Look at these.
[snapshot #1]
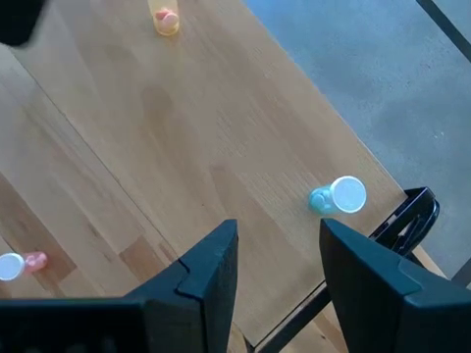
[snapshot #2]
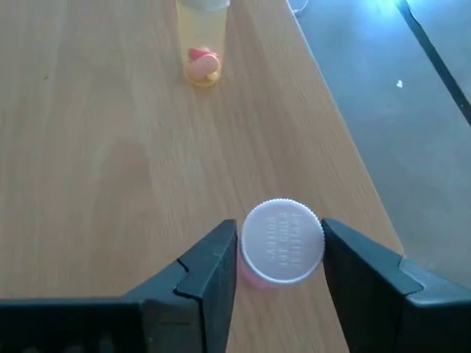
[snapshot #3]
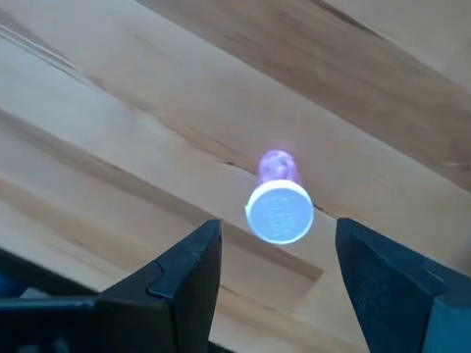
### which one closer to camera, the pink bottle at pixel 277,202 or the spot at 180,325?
The spot at 180,325

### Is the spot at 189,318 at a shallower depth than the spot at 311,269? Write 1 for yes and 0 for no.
1

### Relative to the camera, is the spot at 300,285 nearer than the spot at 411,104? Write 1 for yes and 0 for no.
0

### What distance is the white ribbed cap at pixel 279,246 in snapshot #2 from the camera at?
Around 9.4 cm

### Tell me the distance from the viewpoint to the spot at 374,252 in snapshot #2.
Around 7.8 cm

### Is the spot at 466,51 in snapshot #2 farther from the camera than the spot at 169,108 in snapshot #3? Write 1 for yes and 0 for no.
1

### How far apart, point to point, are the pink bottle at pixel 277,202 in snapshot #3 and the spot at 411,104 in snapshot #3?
Around 10.5 cm

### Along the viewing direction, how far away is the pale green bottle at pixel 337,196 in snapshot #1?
Around 22.3 cm

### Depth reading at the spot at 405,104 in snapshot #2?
Around 141.4 cm

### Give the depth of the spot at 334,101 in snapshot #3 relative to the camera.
Around 17.0 cm

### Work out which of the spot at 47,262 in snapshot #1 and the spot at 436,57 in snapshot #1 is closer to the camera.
The spot at 47,262 in snapshot #1

